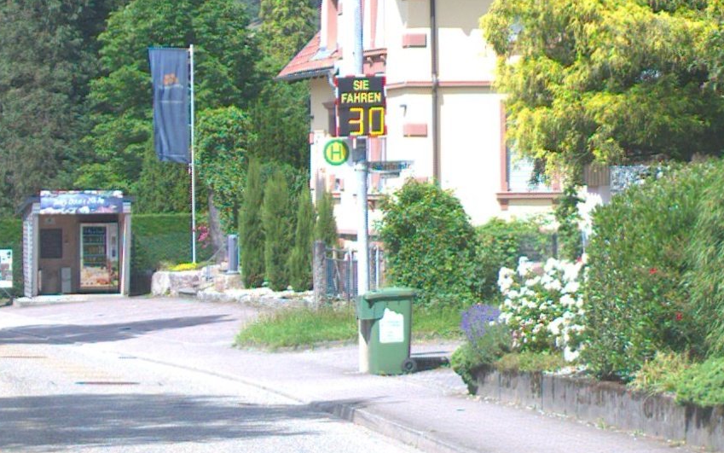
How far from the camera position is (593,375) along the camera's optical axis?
26.1 metres

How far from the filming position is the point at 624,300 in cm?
2484

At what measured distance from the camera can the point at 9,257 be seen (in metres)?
79.7

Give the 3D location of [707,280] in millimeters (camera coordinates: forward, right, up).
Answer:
(22230, 2626, -404)

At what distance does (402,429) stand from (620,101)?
362 centimetres

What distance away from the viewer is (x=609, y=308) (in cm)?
2568

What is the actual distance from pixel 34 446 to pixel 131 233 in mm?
56040

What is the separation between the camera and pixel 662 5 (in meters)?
26.1

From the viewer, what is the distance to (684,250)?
2326 centimetres

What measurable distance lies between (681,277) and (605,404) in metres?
2.88

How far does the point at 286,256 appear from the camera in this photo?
71030mm

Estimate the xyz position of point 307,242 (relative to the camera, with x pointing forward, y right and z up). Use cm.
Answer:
(6894, -129, -39)

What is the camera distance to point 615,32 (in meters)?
26.1

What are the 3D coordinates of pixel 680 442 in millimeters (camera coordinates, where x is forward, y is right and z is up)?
(21779, 2375, -1596)

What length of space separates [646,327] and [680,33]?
10.8 feet

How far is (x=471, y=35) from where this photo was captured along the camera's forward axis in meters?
63.3
